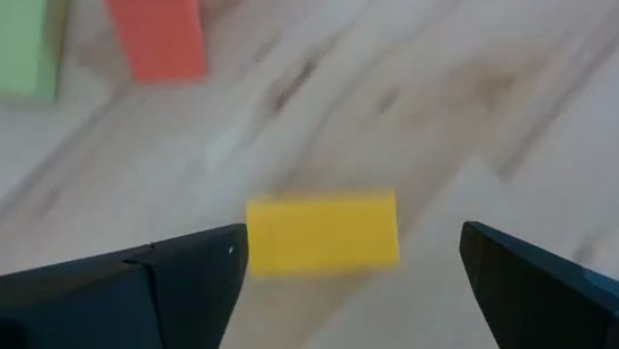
| the yellow bar at (321, 232) → the red block at (157, 23) length | 10.3 centimeters |
| the point at (609, 175) camera depth | 16.7 centimeters |
| range the green block at (9, 26) to the point at (400, 288) | 18.6 centimeters |
| the yellow bar at (321, 232) z distance from camera | 14.5 centimeters |
| true distance the point at (239, 19) to the point at (247, 297) | 11.9 centimeters |
| the red block at (157, 23) z distance from camera | 14.2 centimeters |
| est. distance the point at (371, 175) to the point at (594, 52) | 12.6 centimeters |
